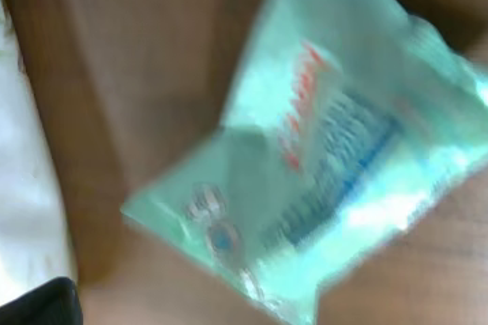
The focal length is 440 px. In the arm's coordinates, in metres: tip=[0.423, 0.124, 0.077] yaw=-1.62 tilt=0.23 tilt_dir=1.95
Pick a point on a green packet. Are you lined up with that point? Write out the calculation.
Green packet: pixel (367, 120)
Where the gripper would land: (322, 198)
Offset right in the image: about 0.010 m
Offset up in the image: about 0.024 m
Image right, in the arm's axes = (cos(yaw), sin(yaw)) = (cos(-1.62), sin(-1.62)) = (-0.049, -0.999)
Image up, in the arm's axes = (-sin(yaw), cos(yaw)) = (0.999, -0.049)
Move = offset right * image right + offset up * image up = 0.010 * (-0.049, -0.999) + 0.024 * (0.999, -0.049) = (0.023, -0.011) m
New position = tip + move = (0.423, 0.124) + (0.023, -0.011) = (0.446, 0.113) m
Distance to move = sqrt(0.023^2 + (-0.011)^2) = 0.025 m
Lined up (within 0.02 m)? 0.025 >= 0.02, so no
